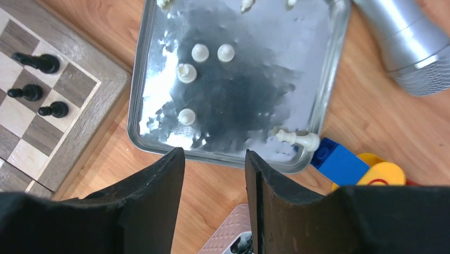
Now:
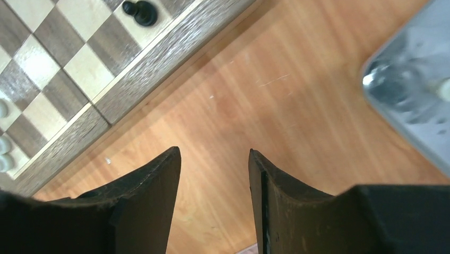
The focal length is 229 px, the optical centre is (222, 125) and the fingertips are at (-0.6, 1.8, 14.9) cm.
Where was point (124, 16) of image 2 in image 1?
[43, 116]
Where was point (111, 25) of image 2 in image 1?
[37, 122]
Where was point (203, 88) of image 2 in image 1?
[120, 145]
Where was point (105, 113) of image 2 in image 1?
[47, 184]
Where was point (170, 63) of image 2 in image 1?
[86, 136]
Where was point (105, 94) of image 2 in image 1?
[44, 170]
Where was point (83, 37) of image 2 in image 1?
[18, 135]
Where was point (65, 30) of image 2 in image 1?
[4, 134]
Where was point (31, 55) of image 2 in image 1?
out of view
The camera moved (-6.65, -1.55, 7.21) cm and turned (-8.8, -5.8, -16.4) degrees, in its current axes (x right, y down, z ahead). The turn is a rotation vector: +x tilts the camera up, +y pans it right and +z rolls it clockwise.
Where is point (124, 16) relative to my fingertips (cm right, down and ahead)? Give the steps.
In image 1: (43, 116)
Lens distortion: small
With the camera's turn undone = (43, 116) rotated by (8.8, 5.8, 16.4) degrees = (86, 37)
Disparity in x = 86 − 124 = -38 px
Pixels from centre = 86 − 222 = -136 px
Depth = (focal length × move right − pixels from centre × move ahead) ÷ disparity = (229 × (-6.65) − (-136) × 7.21) ÷ (-38) = (-1522.85 − (-980.56)) ÷ (-38) = -542.29 ÷ (-38) = 14.3 cm
Right of the camera = (x − centre x) × depth ÷ focal length = (124 − 222) × 14.3 ÷ 229 = -6.1 cm
Down from the camera = (y − centre y) × depth ÷ focal length = (16 − 125) × 14.3 ÷ 229 = -6.8 cm
From the fingertips = (right, down, depth) − fingertips = (-6.1, -6.8, 14.3) − (-0.6, 1.8, 14.9) = (-5.5, -8.6, -0.6) cm
Would the fingertips close on that exact spot? no
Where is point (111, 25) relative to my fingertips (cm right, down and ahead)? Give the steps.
In image 1: (37, 122)
Lens distortion: small
With the camera's turn undone = (37, 122) rotated by (8.8, 5.8, 16.4) degrees = (80, 41)
Disparity in x = 80 − 111 = -31 px
Pixels from centre = 80 − 222 = -142 px
Depth = (focal length × move right − pixels from centre × move ahead) ÷ disparity = (229 × (-6.65) − (-142) × 7.21) ÷ (-31) = (-1522.85 − (-1023.82)) ÷ (-31) = -499.03 ÷ (-31) = 16.1 cm
Right of the camera ≈ -7.9 cm
Down from the camera ≈ -7.2 cm
From the fingertips = (right, down, depth) − fingertips = (-7.9, -7.2, 16.1) − (-0.6, 1.8, 14.9) = (-7.3, -9.0, 1.2) cm
Would the fingertips close on that exact spot? no
